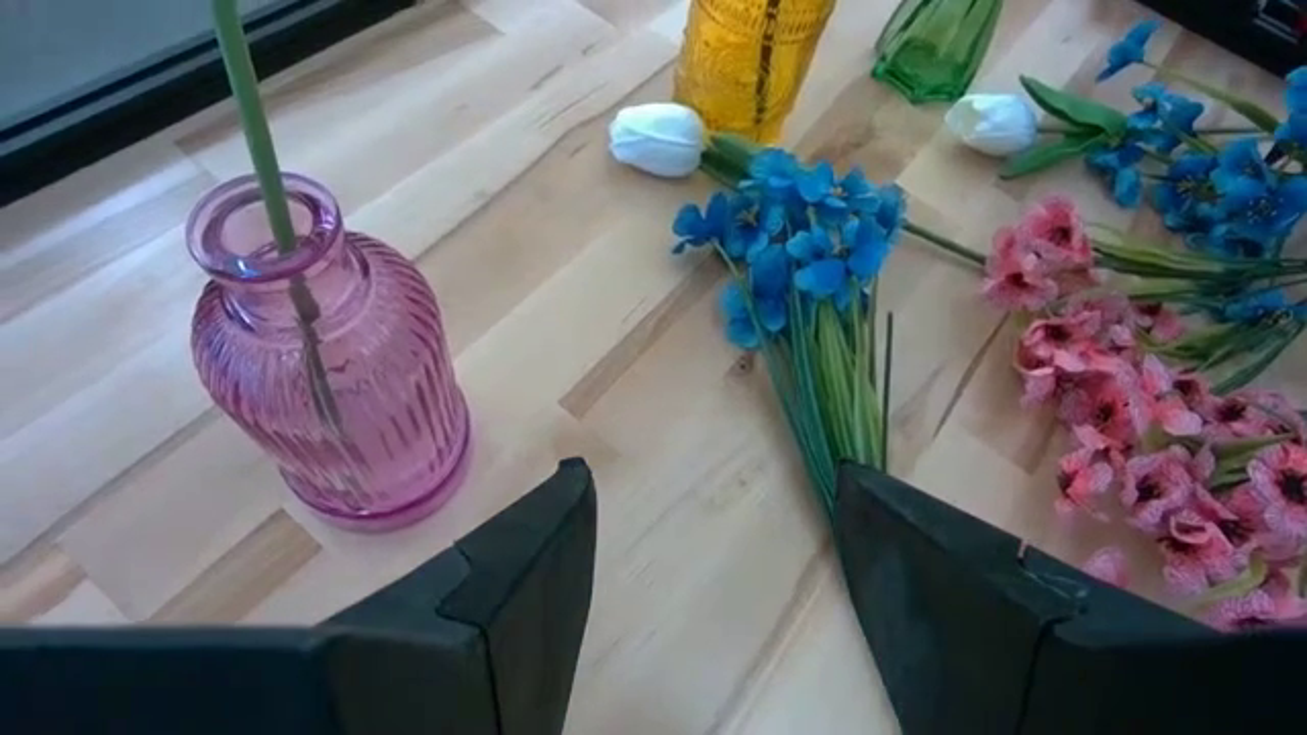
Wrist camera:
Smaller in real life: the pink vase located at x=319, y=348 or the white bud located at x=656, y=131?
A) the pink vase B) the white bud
B) the white bud
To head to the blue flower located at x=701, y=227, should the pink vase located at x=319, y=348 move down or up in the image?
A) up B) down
A) up
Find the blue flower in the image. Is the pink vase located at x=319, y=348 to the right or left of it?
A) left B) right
A) left
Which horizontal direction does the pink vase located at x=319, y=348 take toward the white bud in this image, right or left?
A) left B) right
B) right
